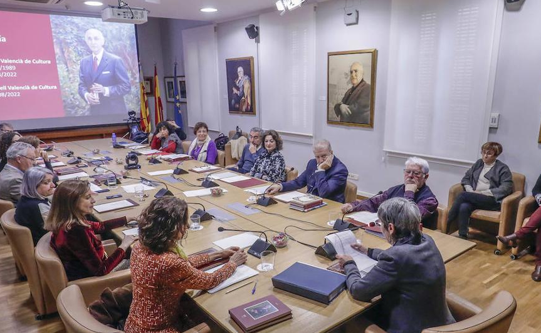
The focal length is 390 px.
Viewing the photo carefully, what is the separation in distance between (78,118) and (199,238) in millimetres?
7438

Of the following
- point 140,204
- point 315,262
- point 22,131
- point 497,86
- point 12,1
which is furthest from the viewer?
point 22,131

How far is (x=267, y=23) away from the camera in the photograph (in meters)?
6.96

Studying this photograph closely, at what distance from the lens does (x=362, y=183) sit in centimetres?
588

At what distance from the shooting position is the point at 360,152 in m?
5.80

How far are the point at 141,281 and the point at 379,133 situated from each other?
4417mm

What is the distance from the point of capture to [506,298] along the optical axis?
1563 mm

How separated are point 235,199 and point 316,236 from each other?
1111 millimetres

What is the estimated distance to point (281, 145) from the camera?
453 centimetres

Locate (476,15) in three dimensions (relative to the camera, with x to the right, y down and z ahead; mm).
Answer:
(2268, -1659, 4257)

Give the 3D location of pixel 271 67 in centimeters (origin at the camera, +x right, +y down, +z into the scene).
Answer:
(3, -174, 706)

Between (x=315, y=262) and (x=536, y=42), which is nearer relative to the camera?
(x=315, y=262)

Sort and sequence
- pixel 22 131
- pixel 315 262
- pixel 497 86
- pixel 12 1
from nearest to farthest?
pixel 315 262
pixel 497 86
pixel 12 1
pixel 22 131

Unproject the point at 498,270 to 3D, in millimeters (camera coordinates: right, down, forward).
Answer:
(2171, 992, 3513)

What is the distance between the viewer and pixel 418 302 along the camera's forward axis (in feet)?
5.46

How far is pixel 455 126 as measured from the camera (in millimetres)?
4580

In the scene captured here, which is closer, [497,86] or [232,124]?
[497,86]

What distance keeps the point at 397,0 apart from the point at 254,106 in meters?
3.39

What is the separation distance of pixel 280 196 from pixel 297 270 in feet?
4.98

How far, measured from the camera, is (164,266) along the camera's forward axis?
5.64 feet

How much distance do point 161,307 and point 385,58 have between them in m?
4.57

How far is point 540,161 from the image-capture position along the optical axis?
3.91m

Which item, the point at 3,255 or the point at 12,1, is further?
the point at 12,1
